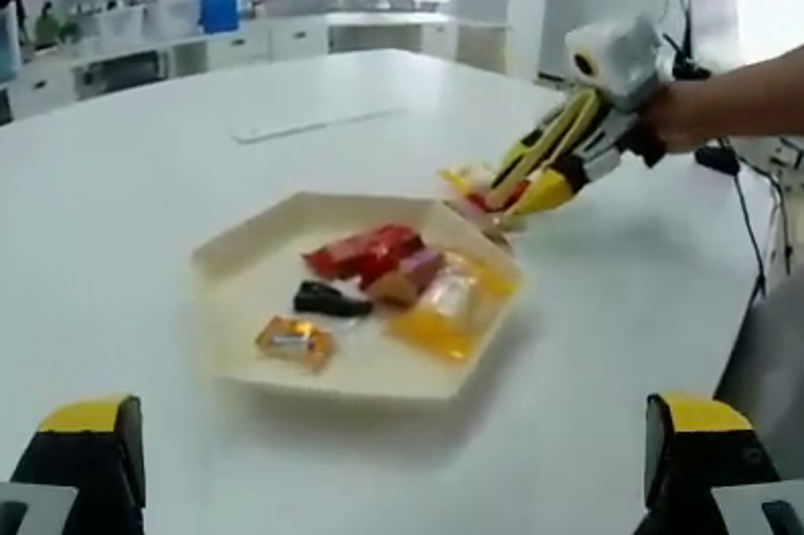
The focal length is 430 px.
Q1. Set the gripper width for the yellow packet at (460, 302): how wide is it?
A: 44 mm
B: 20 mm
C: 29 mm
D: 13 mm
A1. A

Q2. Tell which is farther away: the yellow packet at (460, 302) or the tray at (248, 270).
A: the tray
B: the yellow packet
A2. A

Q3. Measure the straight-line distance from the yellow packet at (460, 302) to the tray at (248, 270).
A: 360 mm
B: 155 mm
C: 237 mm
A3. B

